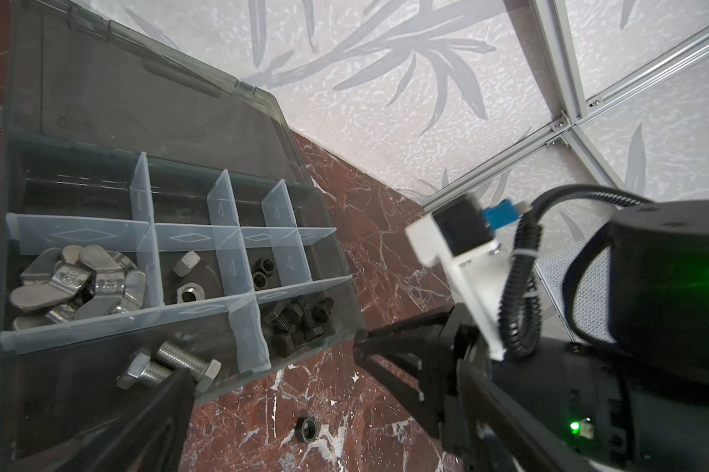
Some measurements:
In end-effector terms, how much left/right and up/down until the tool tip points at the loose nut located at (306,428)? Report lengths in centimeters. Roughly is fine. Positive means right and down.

-2, 21

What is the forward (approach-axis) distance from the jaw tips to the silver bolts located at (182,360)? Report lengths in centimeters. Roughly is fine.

9

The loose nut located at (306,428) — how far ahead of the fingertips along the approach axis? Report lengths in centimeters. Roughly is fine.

10

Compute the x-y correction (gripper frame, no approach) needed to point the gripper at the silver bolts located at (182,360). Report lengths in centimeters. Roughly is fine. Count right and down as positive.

-12, 9

